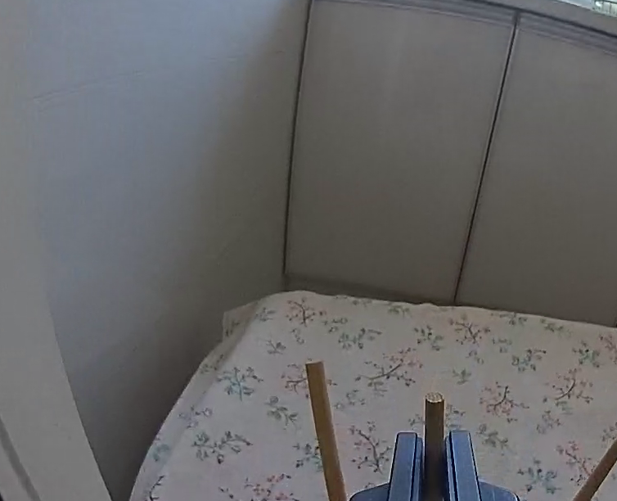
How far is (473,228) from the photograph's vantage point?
3.395 ft

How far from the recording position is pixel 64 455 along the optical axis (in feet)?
0.82

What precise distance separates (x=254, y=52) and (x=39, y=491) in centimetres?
69.5

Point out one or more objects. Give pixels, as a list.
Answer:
- wooden chopstick (434, 414)

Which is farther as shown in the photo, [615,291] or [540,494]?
[615,291]

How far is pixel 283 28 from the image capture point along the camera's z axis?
853 millimetres

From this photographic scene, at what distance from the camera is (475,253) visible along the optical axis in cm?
105.4

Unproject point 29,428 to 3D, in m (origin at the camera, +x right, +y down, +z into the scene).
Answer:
(-0.148, 0.081, 0.218)

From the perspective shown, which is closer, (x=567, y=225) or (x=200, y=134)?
(x=200, y=134)

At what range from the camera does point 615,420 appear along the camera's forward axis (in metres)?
0.44

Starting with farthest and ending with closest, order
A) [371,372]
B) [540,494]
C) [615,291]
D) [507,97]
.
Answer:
[615,291] → [507,97] → [371,372] → [540,494]

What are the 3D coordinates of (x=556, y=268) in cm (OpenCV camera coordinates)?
(54.1, 3.1, 101.2)

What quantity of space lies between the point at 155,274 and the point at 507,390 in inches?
17.07

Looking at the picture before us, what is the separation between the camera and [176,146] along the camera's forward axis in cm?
60.2

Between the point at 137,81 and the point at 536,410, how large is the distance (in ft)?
1.76

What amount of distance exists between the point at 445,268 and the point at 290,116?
473mm

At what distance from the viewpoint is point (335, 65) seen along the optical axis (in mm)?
983

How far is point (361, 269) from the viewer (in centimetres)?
114.4
